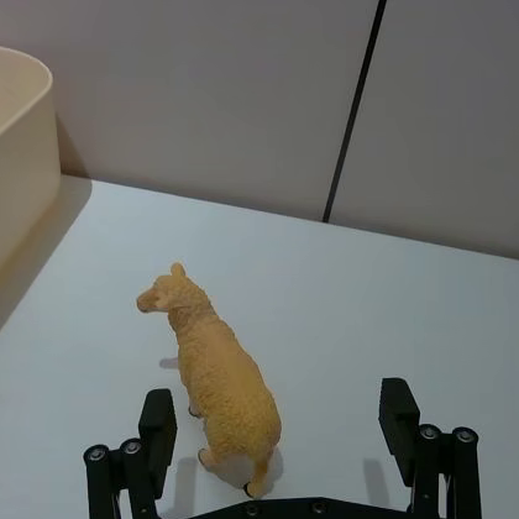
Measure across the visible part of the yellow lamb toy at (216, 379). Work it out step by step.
Physical size: about 3.0 cm
Edge pixels: (186, 392), (256, 364)
Size in the image = sqrt((256 - 186)^2 + (392 - 364)^2) = 75 px
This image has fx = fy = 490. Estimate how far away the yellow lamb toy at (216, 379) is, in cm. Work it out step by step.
Depth = focal length * physical size / size in the image = 490 * 3.0 / 75 = 19.6 cm
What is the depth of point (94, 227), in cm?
30.8
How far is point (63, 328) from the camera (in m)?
0.255
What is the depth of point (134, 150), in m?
0.329
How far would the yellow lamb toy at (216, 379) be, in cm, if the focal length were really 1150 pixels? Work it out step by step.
Depth = focal length * physical size / size in the image = 1150 * 3.0 / 75 = 46.0 cm
